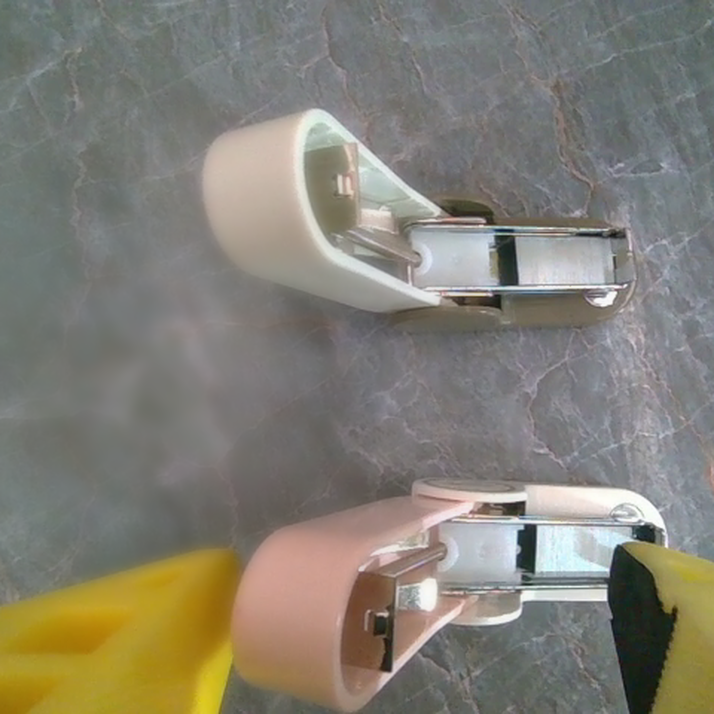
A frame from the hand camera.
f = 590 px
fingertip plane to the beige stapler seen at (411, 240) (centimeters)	6
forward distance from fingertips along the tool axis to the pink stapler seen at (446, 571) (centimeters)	2
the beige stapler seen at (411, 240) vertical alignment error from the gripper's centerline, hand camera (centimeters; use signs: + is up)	4
